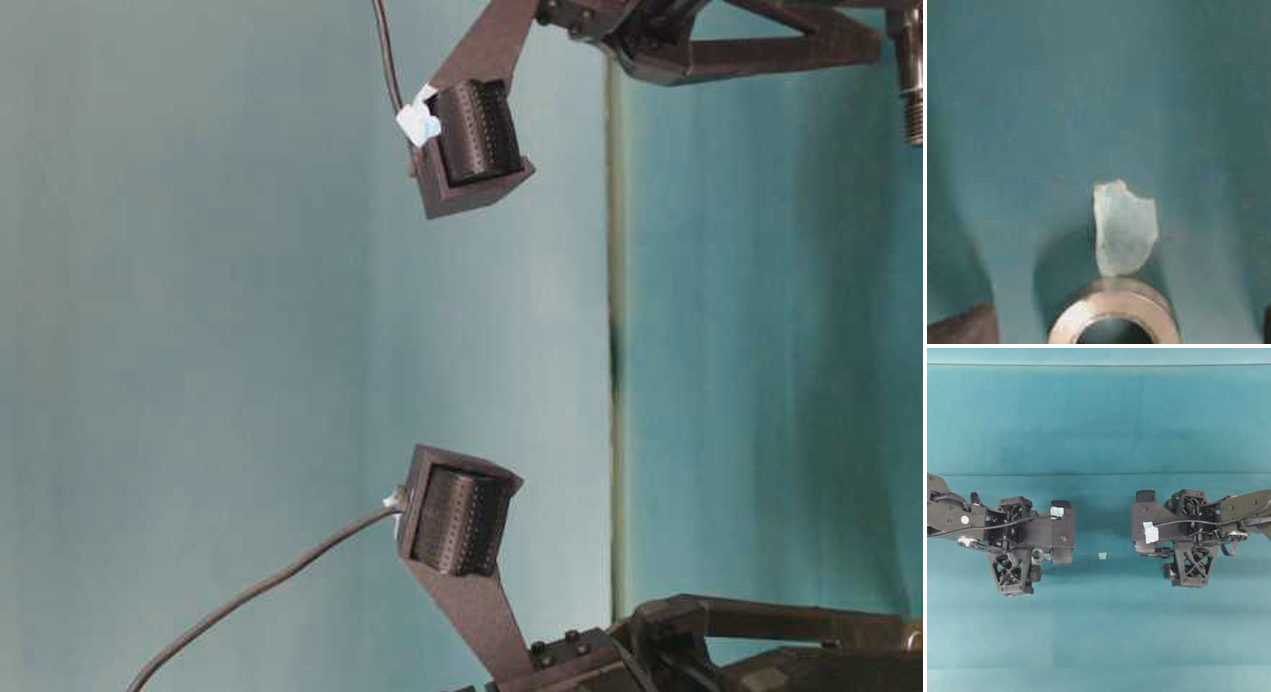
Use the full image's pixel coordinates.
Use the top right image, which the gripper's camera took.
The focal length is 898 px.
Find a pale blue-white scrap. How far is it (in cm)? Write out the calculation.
Pixel: (1122, 228)
Endpoints: (1123, 180), (1129, 273)
Apparent span = sqrt((1129 - 1123)**2 + (273 - 180)**2) = 93 px
Real span ~ 1.7 cm
Depth = focal length * real span / apparent span = 898 * 1.7 / 93 = 16.4 cm
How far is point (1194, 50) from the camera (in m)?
0.16
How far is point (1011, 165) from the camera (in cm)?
16.4
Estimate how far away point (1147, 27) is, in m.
0.16
